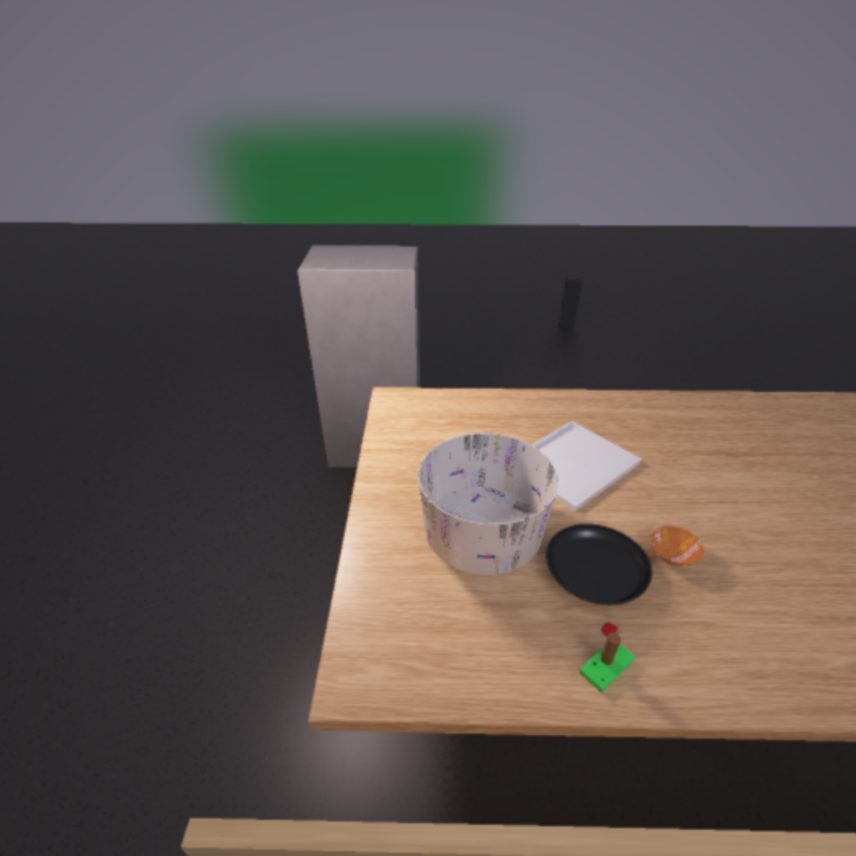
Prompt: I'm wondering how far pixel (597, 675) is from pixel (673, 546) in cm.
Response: 34.3

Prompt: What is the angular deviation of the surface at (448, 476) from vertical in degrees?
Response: 5

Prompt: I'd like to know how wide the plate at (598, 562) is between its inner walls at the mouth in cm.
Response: 18.1

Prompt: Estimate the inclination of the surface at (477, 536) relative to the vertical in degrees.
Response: 4

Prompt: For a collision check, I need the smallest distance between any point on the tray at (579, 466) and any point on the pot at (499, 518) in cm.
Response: 5.9

